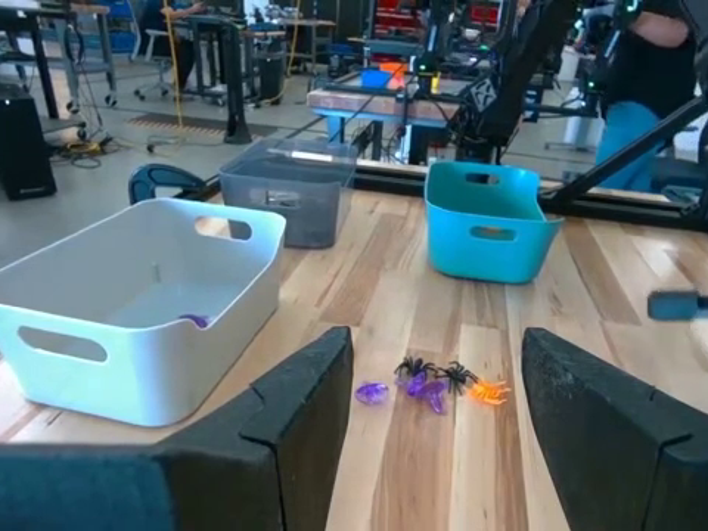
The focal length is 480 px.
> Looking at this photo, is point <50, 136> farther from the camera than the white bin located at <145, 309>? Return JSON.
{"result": true}
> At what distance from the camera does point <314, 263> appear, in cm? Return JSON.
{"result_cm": 53.0}
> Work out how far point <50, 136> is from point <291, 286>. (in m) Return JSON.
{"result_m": 4.046}
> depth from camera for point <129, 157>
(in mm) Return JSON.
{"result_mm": 3971}
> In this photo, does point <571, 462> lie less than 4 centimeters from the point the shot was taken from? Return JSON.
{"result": false}
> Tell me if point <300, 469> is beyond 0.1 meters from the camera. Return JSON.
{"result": false}
